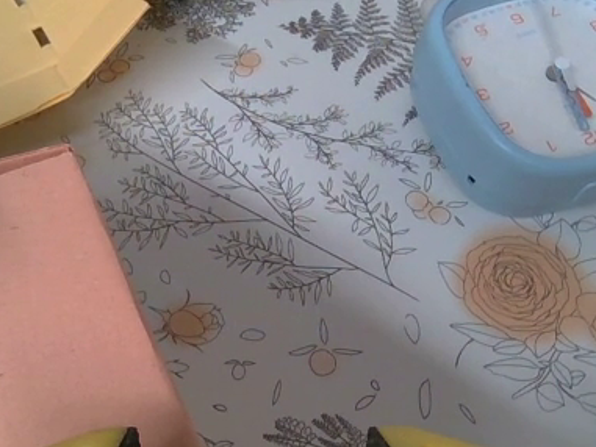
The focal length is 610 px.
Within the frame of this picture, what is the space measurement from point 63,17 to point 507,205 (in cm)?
21.3

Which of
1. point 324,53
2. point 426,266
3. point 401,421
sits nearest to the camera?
point 401,421

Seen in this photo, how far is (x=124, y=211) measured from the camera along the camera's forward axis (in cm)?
23.9

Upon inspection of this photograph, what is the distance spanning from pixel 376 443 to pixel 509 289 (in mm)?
153

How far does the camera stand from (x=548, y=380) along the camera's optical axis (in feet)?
0.681

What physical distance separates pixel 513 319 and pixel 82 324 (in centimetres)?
16.1

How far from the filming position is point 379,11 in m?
0.308

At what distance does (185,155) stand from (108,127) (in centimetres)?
3.9

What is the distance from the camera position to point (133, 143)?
10.15 inches

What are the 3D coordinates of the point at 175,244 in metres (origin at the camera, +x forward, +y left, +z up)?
(0.231, 0.047, -0.008)

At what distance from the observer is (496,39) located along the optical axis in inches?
9.63

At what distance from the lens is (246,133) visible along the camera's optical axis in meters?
0.262

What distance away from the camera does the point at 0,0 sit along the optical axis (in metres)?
0.299

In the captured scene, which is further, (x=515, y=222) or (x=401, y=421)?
(x=515, y=222)

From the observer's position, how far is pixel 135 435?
0.087m

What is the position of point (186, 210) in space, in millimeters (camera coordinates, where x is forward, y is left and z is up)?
(240, 44, 5)

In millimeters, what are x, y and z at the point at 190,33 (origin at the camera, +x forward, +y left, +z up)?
(296, 53, 93)

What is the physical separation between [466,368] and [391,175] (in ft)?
0.270

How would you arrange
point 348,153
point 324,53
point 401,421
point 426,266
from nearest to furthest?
point 401,421 → point 426,266 → point 348,153 → point 324,53

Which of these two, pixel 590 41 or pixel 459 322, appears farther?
pixel 590 41

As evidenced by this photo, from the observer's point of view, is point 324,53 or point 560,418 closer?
point 560,418

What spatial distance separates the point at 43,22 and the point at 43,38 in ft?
0.039

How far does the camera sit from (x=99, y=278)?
11.3cm
